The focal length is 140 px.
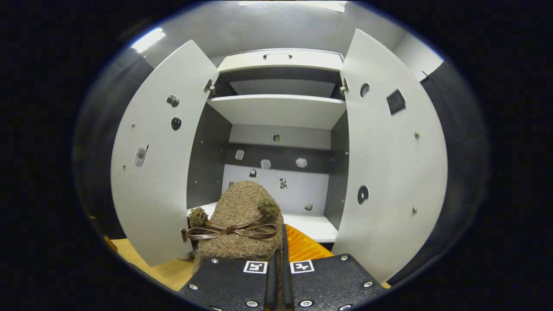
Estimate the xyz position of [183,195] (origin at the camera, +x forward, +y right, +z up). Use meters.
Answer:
(0.355, -0.302, -0.135)

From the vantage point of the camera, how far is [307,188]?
611 millimetres

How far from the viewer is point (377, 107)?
189 millimetres

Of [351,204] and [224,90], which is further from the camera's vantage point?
[224,90]

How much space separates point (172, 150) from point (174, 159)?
0.095 feet

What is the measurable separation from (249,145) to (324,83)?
0.484 meters

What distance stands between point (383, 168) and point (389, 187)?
4.0 cm

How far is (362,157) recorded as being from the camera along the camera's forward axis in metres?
0.257

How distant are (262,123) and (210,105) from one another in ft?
0.903

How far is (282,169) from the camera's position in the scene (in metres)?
0.633

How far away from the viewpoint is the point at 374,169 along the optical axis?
20.5 centimetres

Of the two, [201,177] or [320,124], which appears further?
[320,124]

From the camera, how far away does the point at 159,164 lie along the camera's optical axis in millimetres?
254

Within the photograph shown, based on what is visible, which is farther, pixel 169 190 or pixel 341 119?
pixel 341 119

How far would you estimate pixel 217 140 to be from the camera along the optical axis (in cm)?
56.0

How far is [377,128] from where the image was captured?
19.9 cm

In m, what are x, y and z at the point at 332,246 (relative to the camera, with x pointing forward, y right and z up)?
(0.291, 0.158, -0.281)
